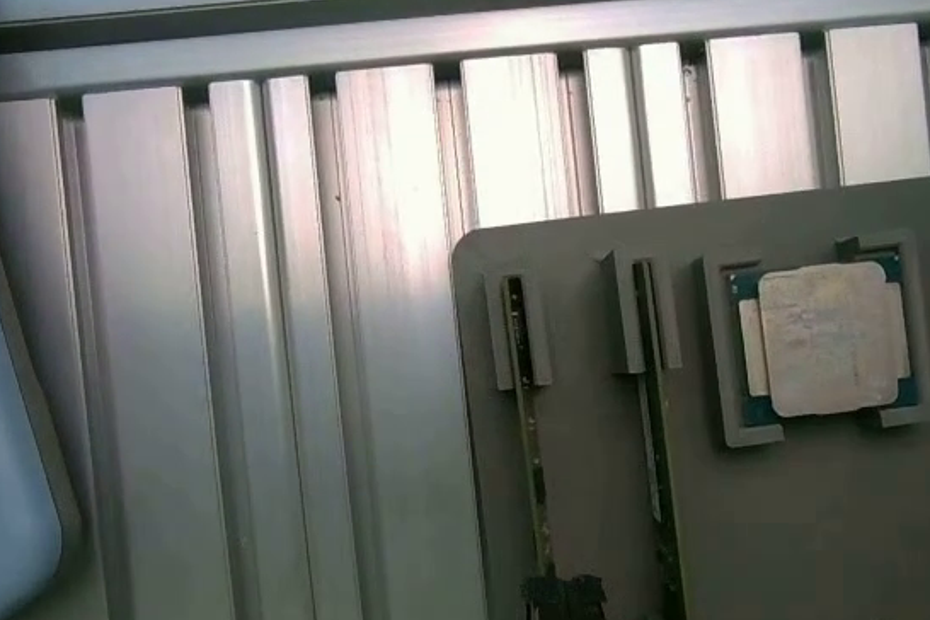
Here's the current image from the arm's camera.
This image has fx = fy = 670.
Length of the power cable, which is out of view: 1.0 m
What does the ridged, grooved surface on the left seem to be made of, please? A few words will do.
Bare metal, probably aluminium
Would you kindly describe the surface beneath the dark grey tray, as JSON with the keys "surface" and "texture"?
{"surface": "silvery panel", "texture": "long parallel slots and ridges"}
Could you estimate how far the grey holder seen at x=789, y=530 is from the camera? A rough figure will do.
21 centimetres.
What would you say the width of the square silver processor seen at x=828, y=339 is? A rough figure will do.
4 centimetres.
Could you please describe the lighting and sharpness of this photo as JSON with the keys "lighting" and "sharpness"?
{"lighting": "uneven, with a bright glare near the top and darker areas lower down", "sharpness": "slightly soft"}
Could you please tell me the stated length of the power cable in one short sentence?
The power cable's stated length is 1.0 m.
